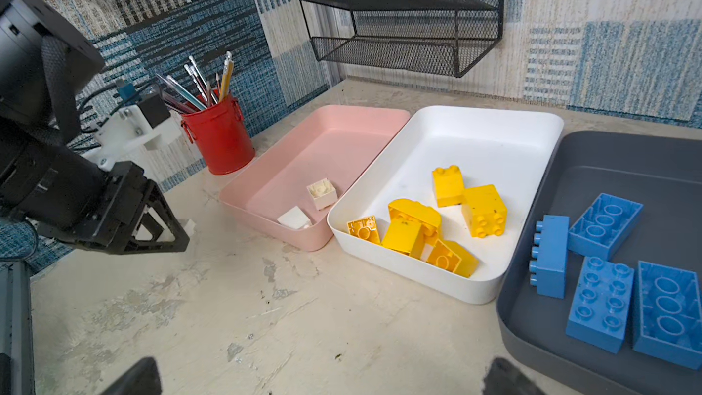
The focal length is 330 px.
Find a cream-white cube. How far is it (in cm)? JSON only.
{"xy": [324, 194], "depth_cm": 43.7}
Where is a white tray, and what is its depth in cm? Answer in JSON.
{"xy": [502, 144], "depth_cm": 45.6}
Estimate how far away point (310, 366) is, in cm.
29.5
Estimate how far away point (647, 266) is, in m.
0.255
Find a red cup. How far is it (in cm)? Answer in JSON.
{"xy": [215, 130], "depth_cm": 55.8}
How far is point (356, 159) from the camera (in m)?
0.521
